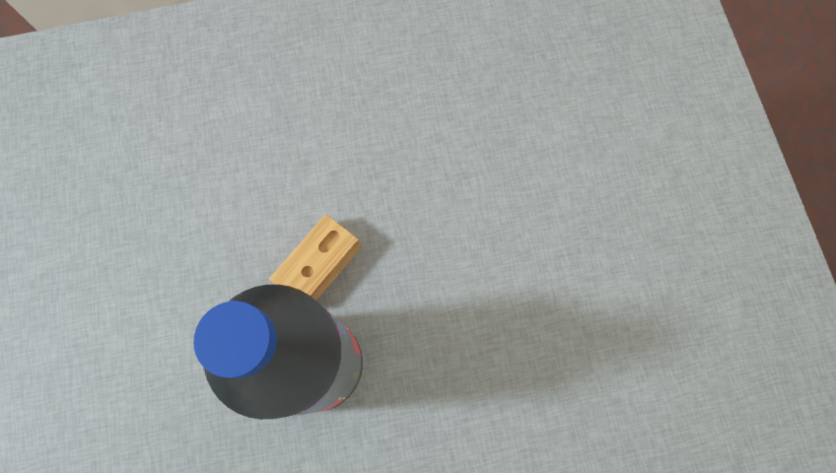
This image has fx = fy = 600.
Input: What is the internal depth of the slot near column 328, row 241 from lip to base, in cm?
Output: 0.6 cm.
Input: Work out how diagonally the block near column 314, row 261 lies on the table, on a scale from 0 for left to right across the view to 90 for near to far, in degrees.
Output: 51 degrees.
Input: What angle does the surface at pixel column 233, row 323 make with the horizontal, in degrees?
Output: 0 degrees.
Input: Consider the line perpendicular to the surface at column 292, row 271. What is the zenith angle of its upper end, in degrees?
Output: 0 degrees.
